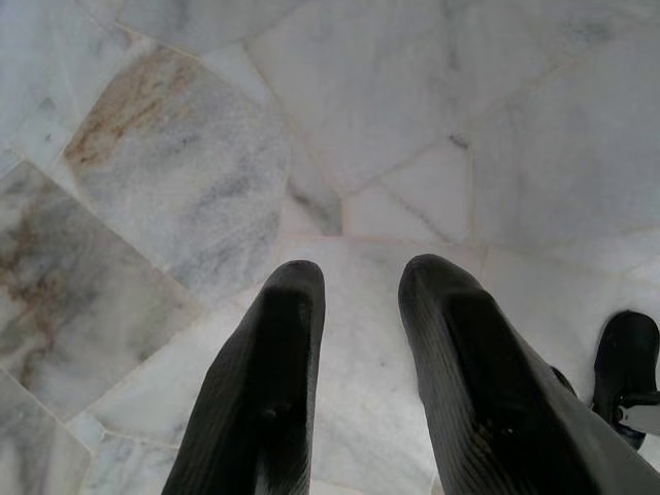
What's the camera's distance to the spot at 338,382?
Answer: ~66.3 cm
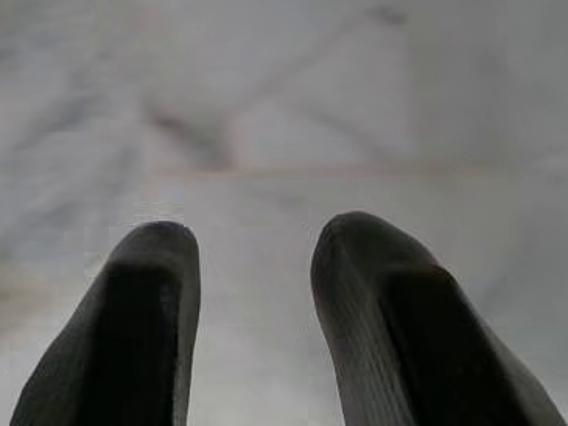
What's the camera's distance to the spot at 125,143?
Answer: ~70.3 cm
